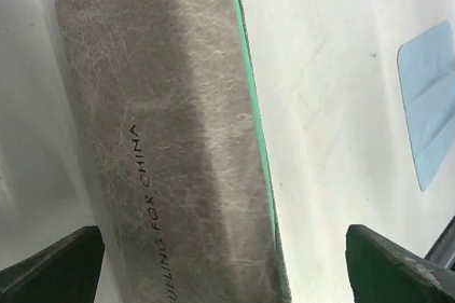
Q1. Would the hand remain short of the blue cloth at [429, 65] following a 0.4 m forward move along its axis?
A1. No.

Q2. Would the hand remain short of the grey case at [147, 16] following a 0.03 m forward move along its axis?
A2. No.

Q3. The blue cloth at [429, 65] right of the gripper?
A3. Yes.

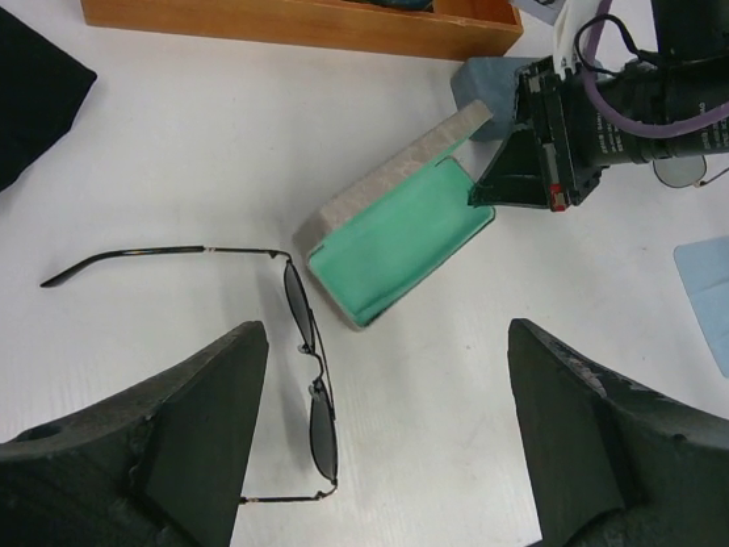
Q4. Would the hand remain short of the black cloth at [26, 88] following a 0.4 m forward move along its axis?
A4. No.

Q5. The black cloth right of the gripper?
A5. No.

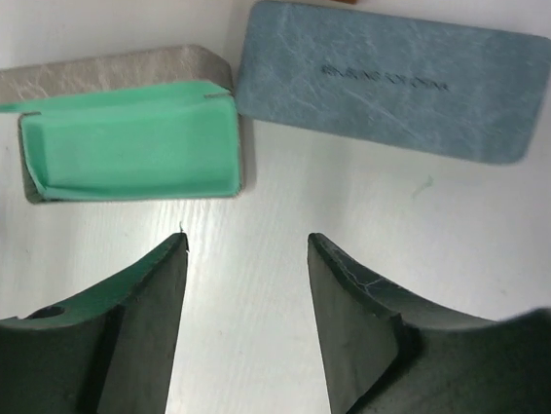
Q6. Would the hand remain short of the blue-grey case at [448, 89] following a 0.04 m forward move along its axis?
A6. Yes.

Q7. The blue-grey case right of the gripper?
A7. Yes.

